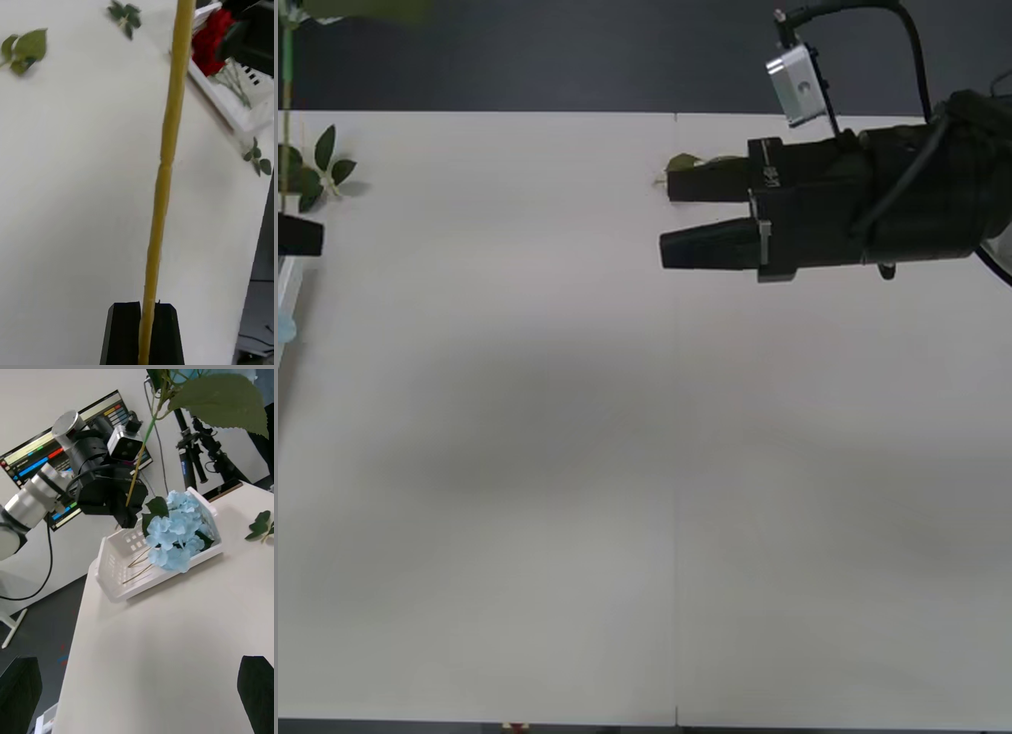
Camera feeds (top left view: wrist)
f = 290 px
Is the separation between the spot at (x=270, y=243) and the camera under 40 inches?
no

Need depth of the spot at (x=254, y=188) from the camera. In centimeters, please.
around 79.0 centimeters

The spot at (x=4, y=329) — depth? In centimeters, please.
around 31.0 centimeters

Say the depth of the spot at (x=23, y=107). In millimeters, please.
around 424 millimeters

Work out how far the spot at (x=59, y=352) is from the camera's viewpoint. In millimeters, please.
around 335 millimeters

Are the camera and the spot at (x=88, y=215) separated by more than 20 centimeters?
yes

